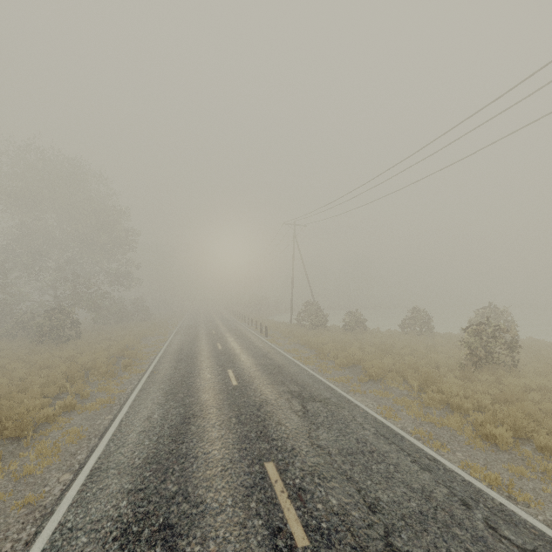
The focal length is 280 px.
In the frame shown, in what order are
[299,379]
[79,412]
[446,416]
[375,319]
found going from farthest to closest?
[375,319]
[299,379]
[79,412]
[446,416]

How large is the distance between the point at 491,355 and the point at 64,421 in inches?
652

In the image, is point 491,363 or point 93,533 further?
point 491,363

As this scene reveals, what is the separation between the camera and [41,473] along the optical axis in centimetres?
595

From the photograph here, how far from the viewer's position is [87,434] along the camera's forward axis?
24.9ft

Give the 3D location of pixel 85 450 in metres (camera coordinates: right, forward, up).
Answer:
(-4.63, 6.79, -4.27)

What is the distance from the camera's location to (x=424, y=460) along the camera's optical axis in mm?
5911

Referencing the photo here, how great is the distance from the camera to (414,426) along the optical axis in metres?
7.50

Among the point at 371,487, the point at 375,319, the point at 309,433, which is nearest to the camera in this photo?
the point at 371,487

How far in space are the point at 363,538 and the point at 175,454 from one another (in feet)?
13.4

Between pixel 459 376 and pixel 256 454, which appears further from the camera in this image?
pixel 459 376

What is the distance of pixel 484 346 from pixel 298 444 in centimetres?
1102

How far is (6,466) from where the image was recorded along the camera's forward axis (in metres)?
6.25

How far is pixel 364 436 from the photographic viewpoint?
6.85m

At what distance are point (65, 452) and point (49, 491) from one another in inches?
62.0

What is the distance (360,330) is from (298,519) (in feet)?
72.4

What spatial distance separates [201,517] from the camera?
437cm

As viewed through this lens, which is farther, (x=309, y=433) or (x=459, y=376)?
(x=459, y=376)

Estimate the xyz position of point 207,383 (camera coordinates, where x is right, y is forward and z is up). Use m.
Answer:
(-2.68, 10.98, -4.26)

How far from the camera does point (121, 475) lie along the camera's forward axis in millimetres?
5520

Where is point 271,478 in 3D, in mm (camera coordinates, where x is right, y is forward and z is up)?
(-80, 5242, -3826)
